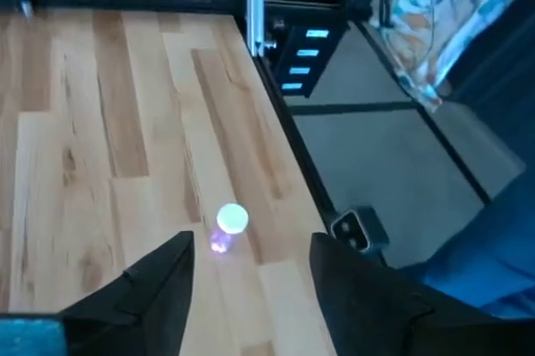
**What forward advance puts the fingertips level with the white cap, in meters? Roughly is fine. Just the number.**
0.17

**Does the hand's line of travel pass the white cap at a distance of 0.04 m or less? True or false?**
false

